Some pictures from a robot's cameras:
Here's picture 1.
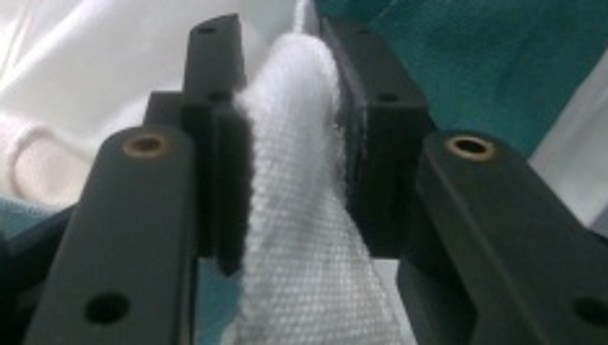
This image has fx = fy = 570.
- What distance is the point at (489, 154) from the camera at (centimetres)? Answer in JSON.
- {"result_cm": 8.3}
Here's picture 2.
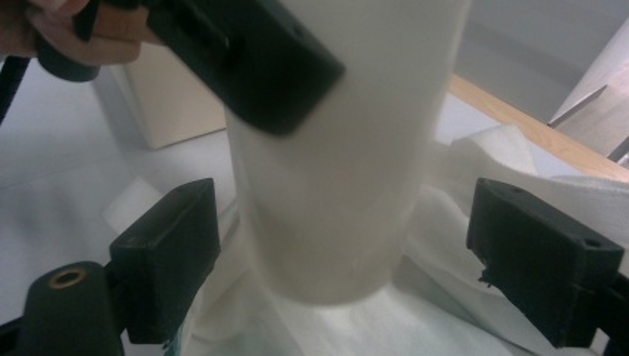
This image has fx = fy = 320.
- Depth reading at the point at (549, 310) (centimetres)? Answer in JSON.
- {"result_cm": 7.2}
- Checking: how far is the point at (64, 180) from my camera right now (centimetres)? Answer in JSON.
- {"result_cm": 26.7}
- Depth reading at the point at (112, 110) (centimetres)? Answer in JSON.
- {"result_cm": 33.6}
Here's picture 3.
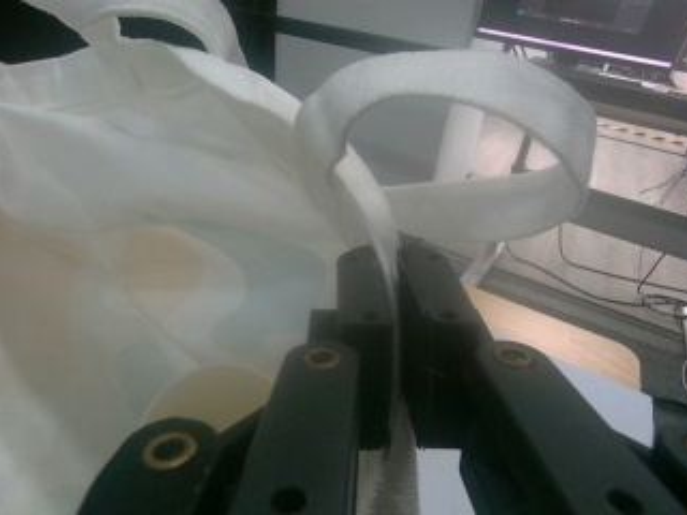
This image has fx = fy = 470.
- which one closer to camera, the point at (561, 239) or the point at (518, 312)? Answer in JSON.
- {"result": "point at (518, 312)"}
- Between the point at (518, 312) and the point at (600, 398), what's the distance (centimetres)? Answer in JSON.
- {"result_cm": 14.5}
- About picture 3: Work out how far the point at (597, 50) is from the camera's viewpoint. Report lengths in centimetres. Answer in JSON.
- {"result_cm": 94.5}
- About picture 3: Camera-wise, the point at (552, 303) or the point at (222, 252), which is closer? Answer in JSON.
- {"result": "point at (222, 252)"}
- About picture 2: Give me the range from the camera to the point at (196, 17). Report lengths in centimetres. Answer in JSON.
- {"result_cm": 6.4}
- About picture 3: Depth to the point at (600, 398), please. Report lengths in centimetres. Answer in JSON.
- {"result_cm": 40.0}
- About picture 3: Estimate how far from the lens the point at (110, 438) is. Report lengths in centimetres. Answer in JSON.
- {"result_cm": 15.2}
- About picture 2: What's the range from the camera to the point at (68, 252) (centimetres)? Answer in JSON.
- {"result_cm": 22.4}
